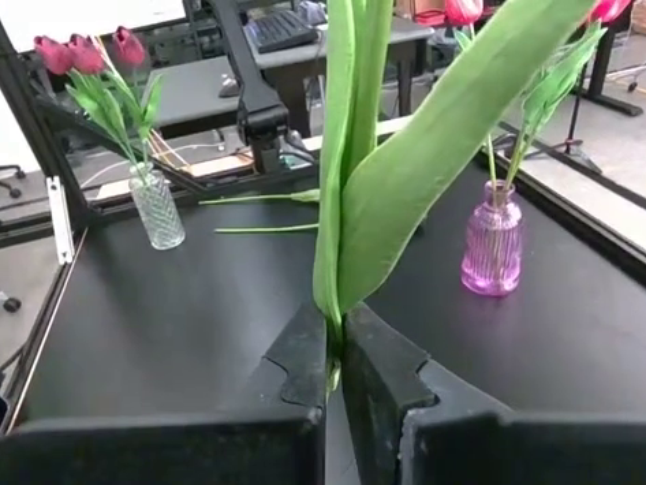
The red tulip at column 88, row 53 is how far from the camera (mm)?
497 mm
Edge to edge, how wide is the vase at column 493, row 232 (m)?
0.059 m
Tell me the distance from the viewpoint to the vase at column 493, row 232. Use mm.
479 mm
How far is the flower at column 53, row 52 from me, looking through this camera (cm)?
49.2 cm
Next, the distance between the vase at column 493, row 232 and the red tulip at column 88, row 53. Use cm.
49.4 cm
